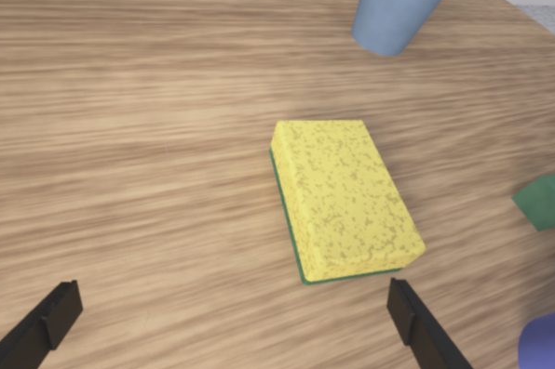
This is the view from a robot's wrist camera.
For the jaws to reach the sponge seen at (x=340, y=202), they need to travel 51 millimeters right, 5 millimeters up and 62 millimeters forward.
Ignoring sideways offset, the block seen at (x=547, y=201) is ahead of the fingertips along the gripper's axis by 101 millimeters.
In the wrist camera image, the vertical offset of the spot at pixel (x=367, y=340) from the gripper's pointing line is 55 millimeters down.
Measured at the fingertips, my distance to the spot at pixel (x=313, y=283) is 66 millimeters.
